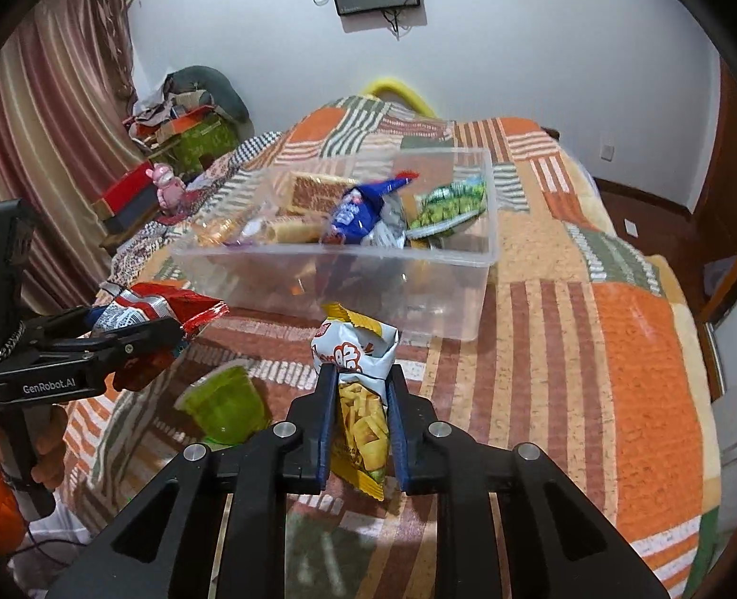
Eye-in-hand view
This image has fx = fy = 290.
> Let me know the depth of the surface at <280, 441>.
Roughly 70 mm.
> Given 43 mm, is the yellow bag at pixel <359, 416> nearer the camera than that? Return a boolean.
False
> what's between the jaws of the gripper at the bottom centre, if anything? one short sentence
It is holding a yellow and white snack packet.
> How far into the scene is the surface at <190, 125>, counting from the camera?
Roughly 1182 mm.
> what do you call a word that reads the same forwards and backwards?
a palindrome
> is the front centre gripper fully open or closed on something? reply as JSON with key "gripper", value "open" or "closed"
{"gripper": "closed"}
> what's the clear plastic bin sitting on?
a patterned bedspread
